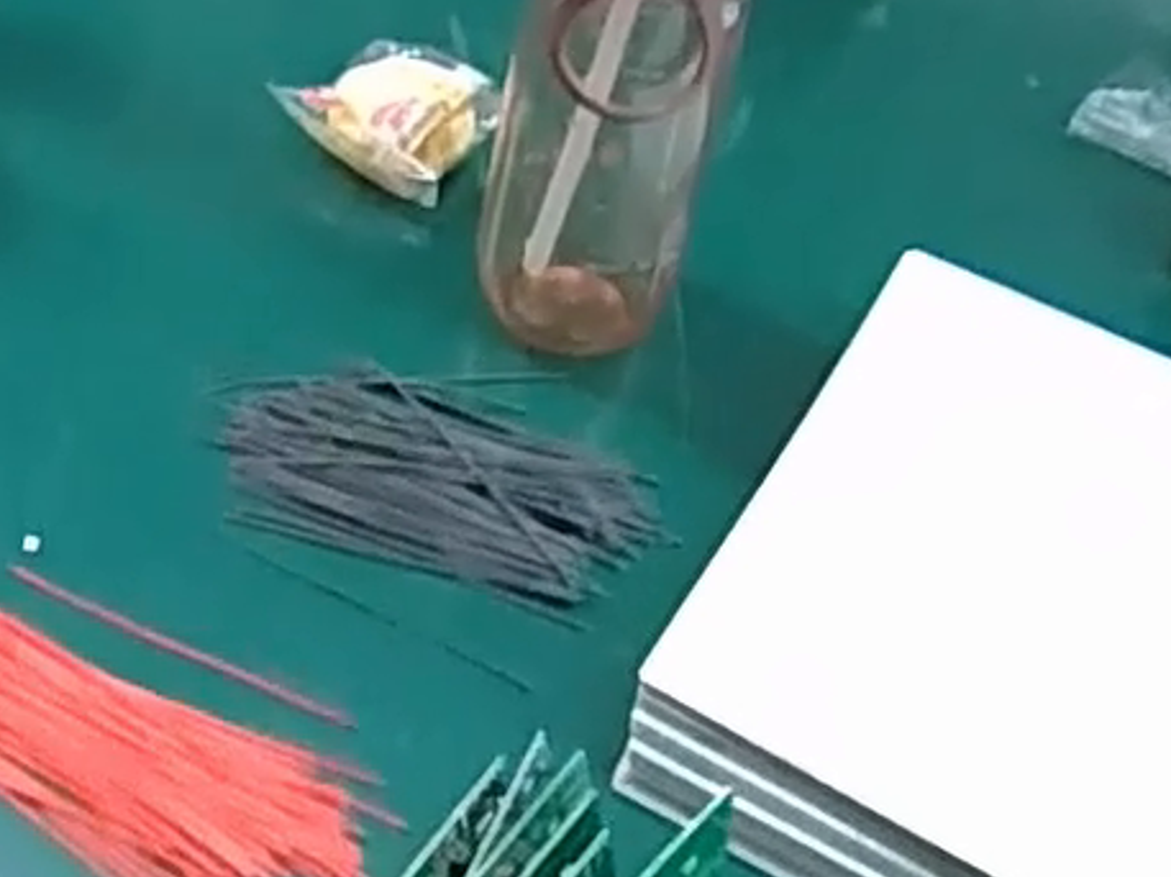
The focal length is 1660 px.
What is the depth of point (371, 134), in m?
0.665
